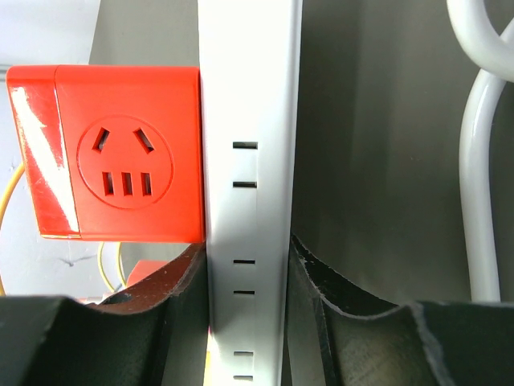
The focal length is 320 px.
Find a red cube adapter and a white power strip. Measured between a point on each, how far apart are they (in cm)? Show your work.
Red cube adapter: at (109, 136), depth ≈ 9.9 cm
White power strip: at (249, 36), depth ≈ 9.0 cm
Difference in the image plane ≈ 5.2 cm
Depth difference = 9.9 - 9.0 = 0.9 cm
Total distance = √(difference in the image plane² + depth difference²) = √(5.2² + 0.9²) = 5.3 cm
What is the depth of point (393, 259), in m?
0.13
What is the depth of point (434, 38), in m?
0.10
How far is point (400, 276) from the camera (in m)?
0.12
